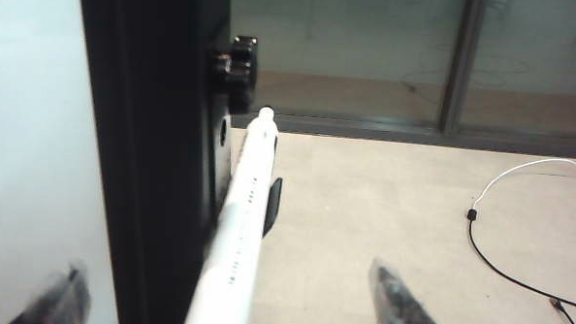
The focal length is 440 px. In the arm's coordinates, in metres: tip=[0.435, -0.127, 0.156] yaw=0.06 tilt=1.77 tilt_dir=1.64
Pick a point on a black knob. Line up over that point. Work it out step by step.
Black knob: pixel (238, 72)
Going straight down, the gripper lands: below the picture
Gap right in the picture ~ -0.003 m
Gap up in the picture ~ 0.039 m
Picture right, in the arm's axes = (cos(yaw), sin(yaw)) = (cos(0.06), sin(0.06)) = (0.998, 0.060)
Picture up, in the arm's axes = (-sin(yaw), cos(yaw)) = (-0.060, 0.998)
Move = gap right * picture right + gap up * picture up = -0.003 * (0.998, 0.060) + 0.039 * (-0.060, 0.998) = (-0.005, 0.039) m
New position = tip + move = (0.435, -0.127) + (-0.005, 0.039) = (0.430, -0.088) m
Length of the move = sqrt((-0.005)**2 + 0.039**2) = 0.039 m
Lined up before moving (within 0.02 m)? 0.039 >= 0.02, so no
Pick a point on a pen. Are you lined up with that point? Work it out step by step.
Pen: pixel (239, 235)
Going straight down, the gripper lands: below the picture
Gap right in the picture ~ 0.000 m
Gap up in the picture ~ 0.032 m
Picture right, in the arm's axes = (cos(yaw), sin(yaw)) = (cos(0.06), sin(0.06)) = (0.998, 0.060)
Picture up, in the arm's axes = (-sin(yaw), cos(yaw)) = (-0.060, 0.998)
Move = gap right * picture right + gap up * picture up = 0.000 * (0.998, 0.060) + 0.032 * (-0.060, 0.998) = (-0.002, 0.032) m
New position = tip + move = (0.435, -0.127) + (-0.002, 0.032) = (0.433, -0.095) m
Length of the move = sqrt((-0.002)**2 + 0.032**2) = 0.032 m
Lined up (within 0.02 m)? 0.032 >= 0.02, so no
